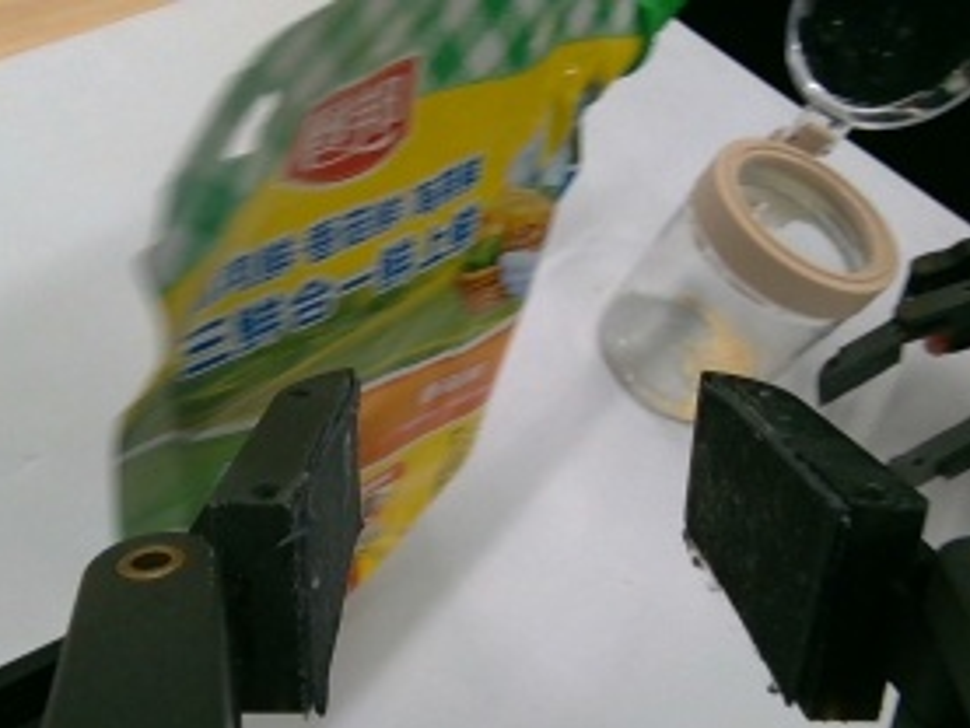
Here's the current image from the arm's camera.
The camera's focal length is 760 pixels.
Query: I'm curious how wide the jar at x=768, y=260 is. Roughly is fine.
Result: My estimate is 0.07 meters.
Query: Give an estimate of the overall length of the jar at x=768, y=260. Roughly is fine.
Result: close to 0.12 meters
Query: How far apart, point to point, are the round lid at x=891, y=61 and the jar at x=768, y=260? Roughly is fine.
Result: The distance is about 0.11 meters.
